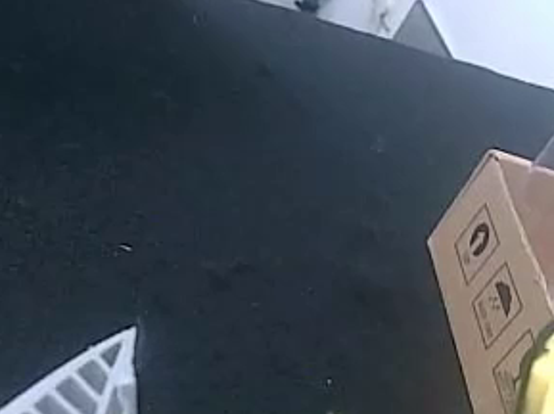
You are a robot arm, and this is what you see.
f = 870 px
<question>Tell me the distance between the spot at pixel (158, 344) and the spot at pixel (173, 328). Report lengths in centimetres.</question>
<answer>1.0 centimetres</answer>
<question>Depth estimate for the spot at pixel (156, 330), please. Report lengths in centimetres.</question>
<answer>28.3 centimetres</answer>
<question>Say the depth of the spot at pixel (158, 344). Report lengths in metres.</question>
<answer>0.279 metres</answer>
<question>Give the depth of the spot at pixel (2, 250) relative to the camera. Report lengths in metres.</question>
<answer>0.282 metres</answer>
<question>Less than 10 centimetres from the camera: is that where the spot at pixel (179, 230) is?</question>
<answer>No</answer>
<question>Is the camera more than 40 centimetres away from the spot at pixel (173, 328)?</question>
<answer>No</answer>
